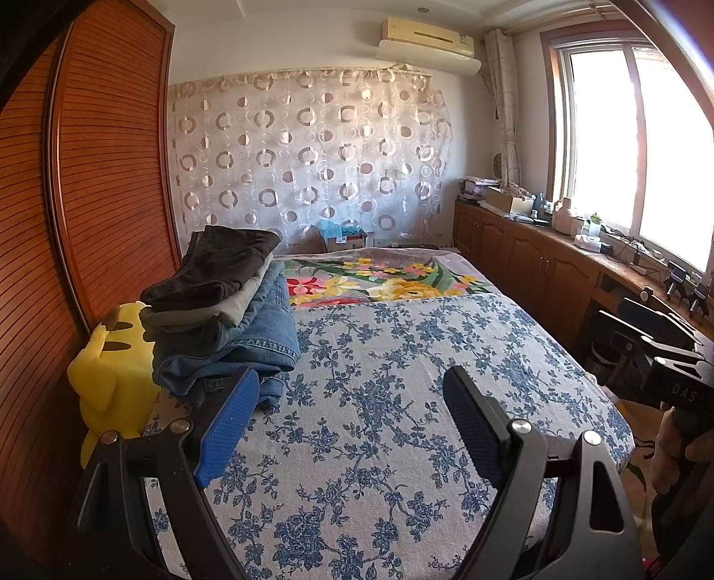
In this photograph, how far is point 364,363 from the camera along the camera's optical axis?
374 mm

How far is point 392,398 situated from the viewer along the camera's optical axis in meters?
0.32

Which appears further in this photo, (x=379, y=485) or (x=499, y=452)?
(x=379, y=485)

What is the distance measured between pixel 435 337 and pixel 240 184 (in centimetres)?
192.2

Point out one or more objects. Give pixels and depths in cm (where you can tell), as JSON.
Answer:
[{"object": "blue-flowered sheet", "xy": [401, 446], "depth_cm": 25.7}, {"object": "wardrobe", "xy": [107, 178]}, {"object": "pants", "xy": [218, 312], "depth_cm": 23.5}, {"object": "yellow plush", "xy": [111, 379]}, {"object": "curtain", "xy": [308, 156], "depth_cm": 181.9}, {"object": "bed", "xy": [379, 357], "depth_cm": 38.6}]

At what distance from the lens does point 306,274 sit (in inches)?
49.42

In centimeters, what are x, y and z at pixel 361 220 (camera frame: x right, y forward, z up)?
(8.7, 212.2, 63.2)

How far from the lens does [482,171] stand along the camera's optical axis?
2048 mm

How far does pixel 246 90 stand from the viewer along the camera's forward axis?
1477mm

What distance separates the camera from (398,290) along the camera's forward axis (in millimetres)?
1135

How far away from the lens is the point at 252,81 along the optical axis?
4.763 ft

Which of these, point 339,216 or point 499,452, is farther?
point 339,216

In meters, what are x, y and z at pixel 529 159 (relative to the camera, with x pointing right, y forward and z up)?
(1.389, 1.604, 1.093)

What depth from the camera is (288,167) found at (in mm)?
1831

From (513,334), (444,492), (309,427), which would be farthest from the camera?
(513,334)

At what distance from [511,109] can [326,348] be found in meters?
2.30

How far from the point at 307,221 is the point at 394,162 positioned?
827 mm

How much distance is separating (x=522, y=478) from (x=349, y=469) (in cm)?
22.7
